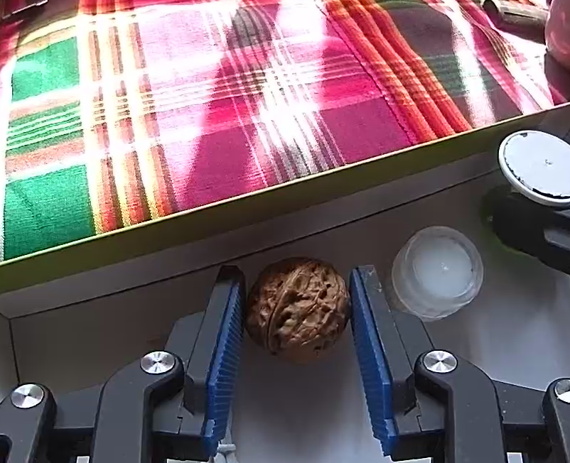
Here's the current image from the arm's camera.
Tell me: the point at (x=224, y=141) or the point at (x=399, y=450), which is nearer the camera?
A: the point at (x=224, y=141)
B: the point at (x=399, y=450)
B
how far between the point at (x=28, y=444) and the point at (x=465, y=446)
A: 2.0 inches
B: 1.4 inches
C: 4.0 inches
D: 2.8 inches
D
In this picture, how far from the camera is the point at (x=465, y=446)?
A: 2.4 inches
B: 1.7 inches
A
Depth check: is the point at (x=28, y=444) in front of the point at (x=74, y=20) from the camera's point of view?
A: Yes
B: No
A
Of the point at (x=485, y=184) and the point at (x=405, y=264), which sits deeper in the scene?
A: the point at (x=405, y=264)
B: the point at (x=485, y=184)
B
